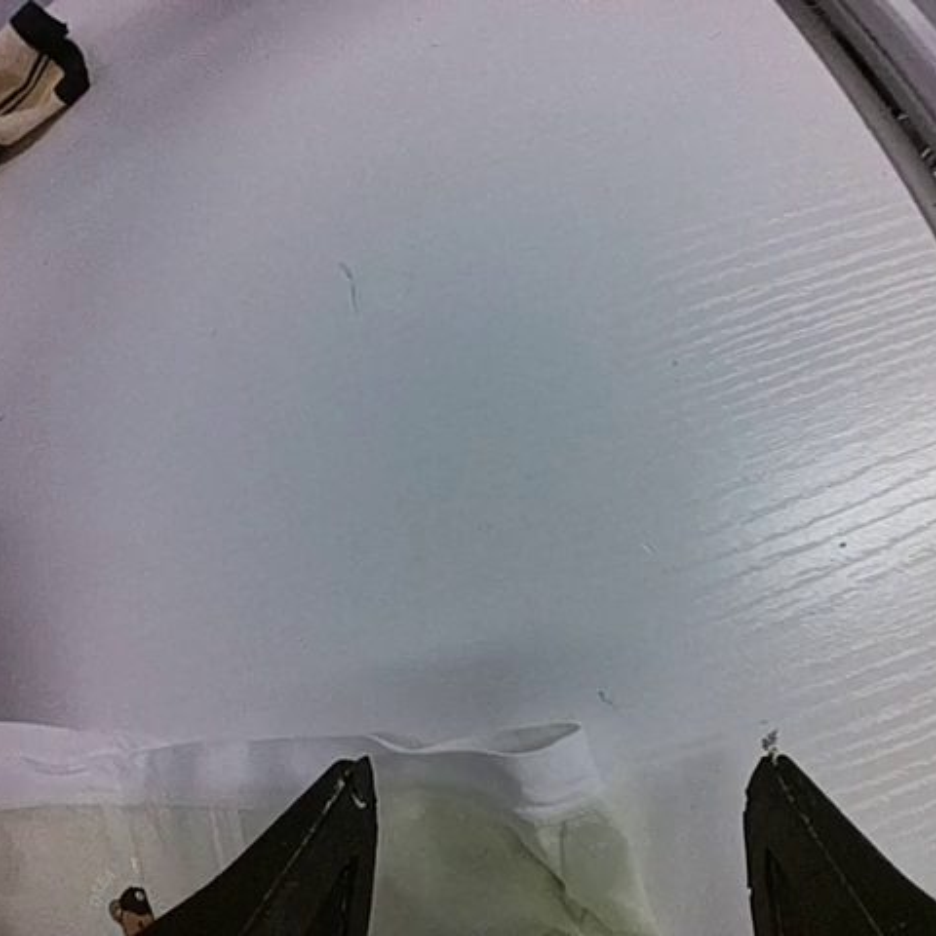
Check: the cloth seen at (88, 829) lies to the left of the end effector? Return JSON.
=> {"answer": true}
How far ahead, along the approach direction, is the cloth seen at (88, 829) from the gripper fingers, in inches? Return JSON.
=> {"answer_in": 0.8}
